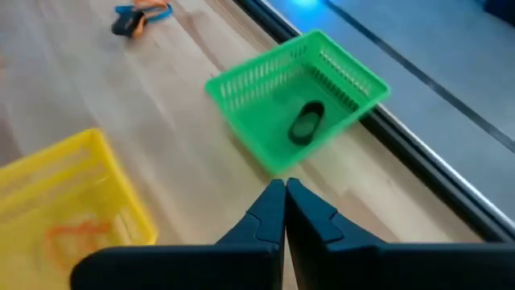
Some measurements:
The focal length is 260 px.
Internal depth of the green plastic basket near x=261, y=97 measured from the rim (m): 0.054 m
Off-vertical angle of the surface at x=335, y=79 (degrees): 10°
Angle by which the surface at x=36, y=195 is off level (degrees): 79°
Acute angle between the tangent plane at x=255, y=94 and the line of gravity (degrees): 13°
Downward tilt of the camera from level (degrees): 60°
